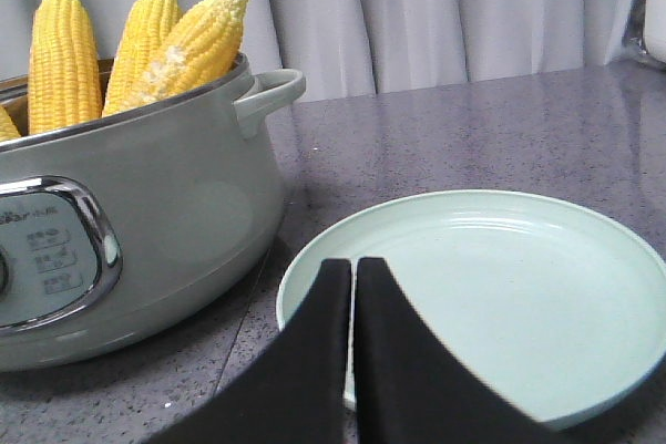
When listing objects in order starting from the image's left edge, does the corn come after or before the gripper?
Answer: before
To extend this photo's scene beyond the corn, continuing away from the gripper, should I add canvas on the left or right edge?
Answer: left
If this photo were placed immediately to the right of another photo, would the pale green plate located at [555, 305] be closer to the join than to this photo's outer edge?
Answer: no
